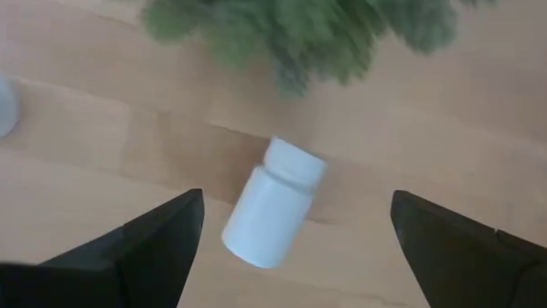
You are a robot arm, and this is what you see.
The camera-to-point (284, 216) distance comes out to 16.6 centimeters.
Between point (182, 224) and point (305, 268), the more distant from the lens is point (305, 268).
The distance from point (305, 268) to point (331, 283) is 2.3 centimeters.
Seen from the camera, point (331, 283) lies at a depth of 21.9 centimeters.
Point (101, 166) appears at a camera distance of 19.4 centimeters.
